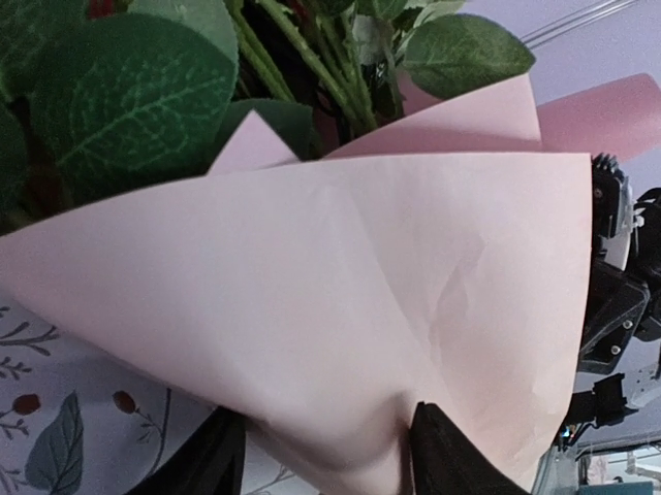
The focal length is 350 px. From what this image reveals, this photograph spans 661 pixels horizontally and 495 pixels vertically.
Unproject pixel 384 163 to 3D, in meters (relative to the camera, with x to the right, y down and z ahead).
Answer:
(0.014, -0.019, 0.082)

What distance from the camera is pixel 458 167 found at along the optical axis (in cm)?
8.9

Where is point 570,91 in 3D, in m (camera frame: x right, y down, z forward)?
(0.569, -0.355, 0.635)

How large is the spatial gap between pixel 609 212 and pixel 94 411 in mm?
286

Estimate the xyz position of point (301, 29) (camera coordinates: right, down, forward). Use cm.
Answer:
(-0.8, -6.5, 9.4)

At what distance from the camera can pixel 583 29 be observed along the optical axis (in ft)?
1.904

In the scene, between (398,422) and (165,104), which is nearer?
(165,104)

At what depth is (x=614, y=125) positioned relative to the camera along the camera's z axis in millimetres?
293

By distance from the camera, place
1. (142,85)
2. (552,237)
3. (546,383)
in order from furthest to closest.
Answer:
(546,383) > (552,237) > (142,85)

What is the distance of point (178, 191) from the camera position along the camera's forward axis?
60mm

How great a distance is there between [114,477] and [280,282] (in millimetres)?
81

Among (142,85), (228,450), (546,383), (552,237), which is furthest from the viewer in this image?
(546,383)

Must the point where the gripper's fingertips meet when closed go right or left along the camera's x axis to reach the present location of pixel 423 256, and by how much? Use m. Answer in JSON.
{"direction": "right", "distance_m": 0.027}

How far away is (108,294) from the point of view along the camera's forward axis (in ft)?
0.199

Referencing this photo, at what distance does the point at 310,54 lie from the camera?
0.306ft

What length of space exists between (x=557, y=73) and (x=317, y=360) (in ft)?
2.955

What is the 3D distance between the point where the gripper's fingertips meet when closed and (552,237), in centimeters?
9.6

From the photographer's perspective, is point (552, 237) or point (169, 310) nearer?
point (169, 310)

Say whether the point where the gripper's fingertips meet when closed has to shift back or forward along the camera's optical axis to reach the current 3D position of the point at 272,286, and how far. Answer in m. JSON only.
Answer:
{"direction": "back", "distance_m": 0.021}

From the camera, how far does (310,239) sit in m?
0.076

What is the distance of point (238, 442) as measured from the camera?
0.283ft

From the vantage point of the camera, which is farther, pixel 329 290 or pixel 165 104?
pixel 329 290

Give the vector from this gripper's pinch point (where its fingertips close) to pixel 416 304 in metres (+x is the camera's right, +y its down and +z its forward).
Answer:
(0.026, -0.034, 0.005)

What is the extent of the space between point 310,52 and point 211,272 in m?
0.070

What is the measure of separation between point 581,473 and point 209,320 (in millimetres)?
1152

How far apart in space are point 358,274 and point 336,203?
19mm

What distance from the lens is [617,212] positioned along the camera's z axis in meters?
0.177
